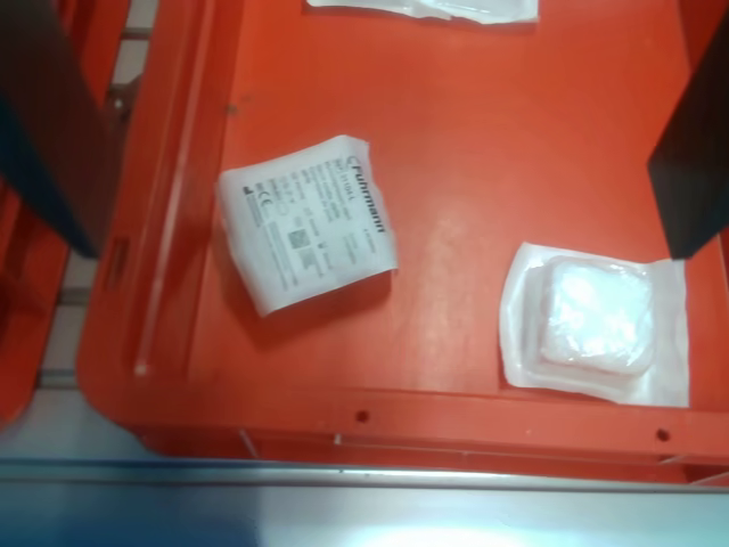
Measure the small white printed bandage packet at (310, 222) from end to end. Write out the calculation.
Actual size: about 7.3 cm
Endpoints: (230, 248), (382, 200)
Size in the image = sqrt((382 - 230)^2 + (248 - 200)^2) = 159 px
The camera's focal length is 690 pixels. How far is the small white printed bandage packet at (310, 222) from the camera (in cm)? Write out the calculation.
Distance from the camera = focal length * actual size / size in the image = 690 * 7.3 / 159 = 31.7 cm
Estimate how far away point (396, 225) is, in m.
0.35
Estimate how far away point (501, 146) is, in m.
0.37
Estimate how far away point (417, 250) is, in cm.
34.3
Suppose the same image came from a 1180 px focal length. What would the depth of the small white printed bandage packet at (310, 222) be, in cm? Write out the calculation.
Distance from the camera = focal length * actual size / size in the image = 1180 * 7.3 / 159 = 54.2 cm
